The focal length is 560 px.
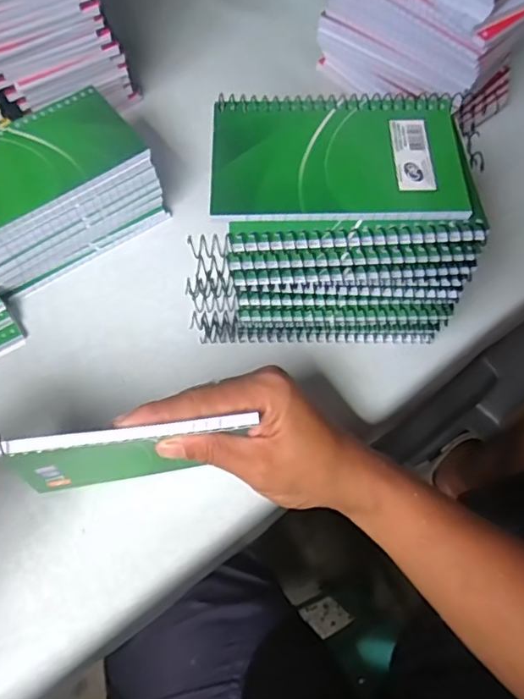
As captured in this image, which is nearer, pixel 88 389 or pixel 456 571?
pixel 456 571

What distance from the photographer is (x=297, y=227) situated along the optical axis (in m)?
0.28

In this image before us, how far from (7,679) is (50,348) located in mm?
193

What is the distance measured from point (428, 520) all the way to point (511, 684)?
0.10 m

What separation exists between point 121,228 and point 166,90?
0.16m

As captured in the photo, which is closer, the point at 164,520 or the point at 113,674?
the point at 164,520

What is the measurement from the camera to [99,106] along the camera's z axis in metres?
0.40

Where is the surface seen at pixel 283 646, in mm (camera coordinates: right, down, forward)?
(17, 242, 456)

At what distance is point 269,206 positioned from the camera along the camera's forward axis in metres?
0.28

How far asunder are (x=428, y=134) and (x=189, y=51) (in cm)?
30.3

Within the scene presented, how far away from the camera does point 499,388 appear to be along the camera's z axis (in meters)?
0.83

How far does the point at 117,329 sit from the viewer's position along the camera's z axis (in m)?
0.38

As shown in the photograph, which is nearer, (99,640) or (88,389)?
(99,640)

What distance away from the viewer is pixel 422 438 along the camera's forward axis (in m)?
0.94

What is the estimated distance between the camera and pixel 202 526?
1.076 ft

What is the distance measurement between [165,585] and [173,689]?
15.5 centimetres

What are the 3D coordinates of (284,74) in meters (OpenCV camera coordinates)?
(0.020, -0.242, 0.496)

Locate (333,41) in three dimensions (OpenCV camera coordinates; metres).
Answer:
(0.057, -0.244, 0.448)

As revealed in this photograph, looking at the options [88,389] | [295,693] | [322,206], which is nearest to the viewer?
[322,206]

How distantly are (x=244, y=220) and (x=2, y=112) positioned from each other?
0.788 ft

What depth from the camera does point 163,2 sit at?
53.1 cm

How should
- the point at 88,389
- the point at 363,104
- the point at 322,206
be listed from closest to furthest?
the point at 322,206 → the point at 363,104 → the point at 88,389

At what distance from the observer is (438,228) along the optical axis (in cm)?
28.2
